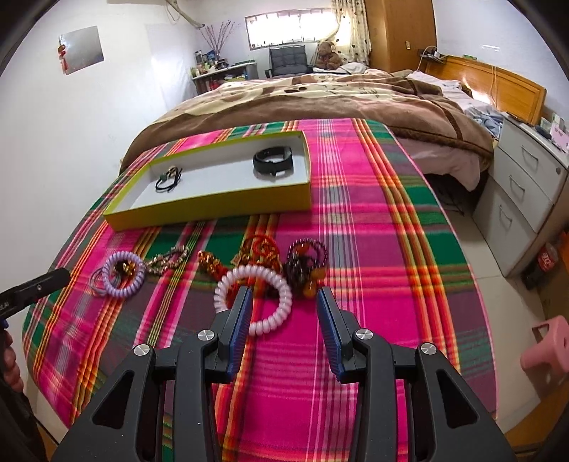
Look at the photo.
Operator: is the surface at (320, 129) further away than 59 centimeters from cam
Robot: No.
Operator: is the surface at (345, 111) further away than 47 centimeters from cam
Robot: Yes.
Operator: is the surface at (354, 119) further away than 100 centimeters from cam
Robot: No.
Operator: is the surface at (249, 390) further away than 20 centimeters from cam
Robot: No.
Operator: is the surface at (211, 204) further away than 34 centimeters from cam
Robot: No.
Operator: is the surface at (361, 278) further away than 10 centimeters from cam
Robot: Yes.
